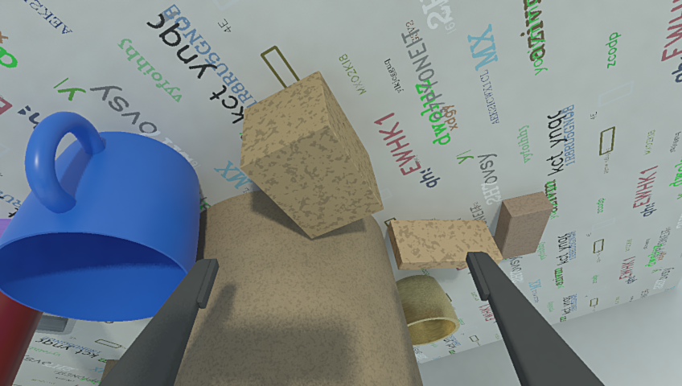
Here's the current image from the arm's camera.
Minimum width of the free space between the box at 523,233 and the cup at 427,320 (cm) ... 6.7 centimeters
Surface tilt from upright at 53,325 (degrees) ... 0 degrees
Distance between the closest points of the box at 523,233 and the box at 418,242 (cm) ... 1.4 centimeters
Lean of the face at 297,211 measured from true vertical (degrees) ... 90 degrees
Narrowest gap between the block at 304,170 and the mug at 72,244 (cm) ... 4.8 centimeters
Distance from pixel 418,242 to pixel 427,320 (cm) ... 15.6 centimeters
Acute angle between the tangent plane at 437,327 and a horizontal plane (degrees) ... 86 degrees
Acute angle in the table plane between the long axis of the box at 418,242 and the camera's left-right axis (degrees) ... 9 degrees
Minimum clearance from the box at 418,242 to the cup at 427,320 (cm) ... 7.3 centimeters
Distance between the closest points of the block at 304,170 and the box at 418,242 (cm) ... 7.8 centimeters
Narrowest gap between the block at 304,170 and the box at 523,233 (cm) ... 13.6 centimeters
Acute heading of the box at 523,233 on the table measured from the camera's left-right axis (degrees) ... 79 degrees
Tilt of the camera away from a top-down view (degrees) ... 48 degrees
